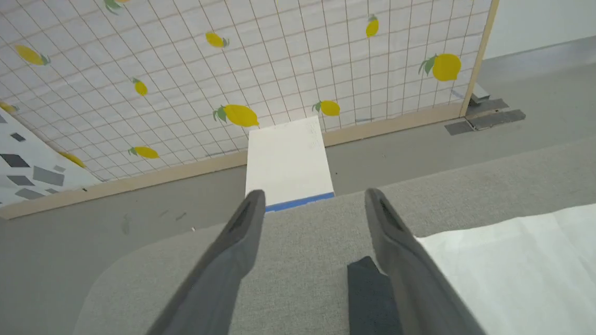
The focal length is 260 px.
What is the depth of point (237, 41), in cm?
60.1
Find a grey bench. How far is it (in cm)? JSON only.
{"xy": [297, 292], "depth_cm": 26.9}
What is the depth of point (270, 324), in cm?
25.5
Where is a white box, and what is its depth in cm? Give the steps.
Location: (289, 157)
Edge pixels: (246, 174), (326, 157)
Size in pixels = √((326 − 246)² + (174 − 157)²) = 82 px
Actual size ≈ 22.3 cm
Depth = focal length × actual size ÷ size in pixels = 260 × 22.3 ÷ 82 = 70.7 cm
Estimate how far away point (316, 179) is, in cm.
64.1
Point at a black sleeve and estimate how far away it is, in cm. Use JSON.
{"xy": [370, 314], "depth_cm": 23.2}
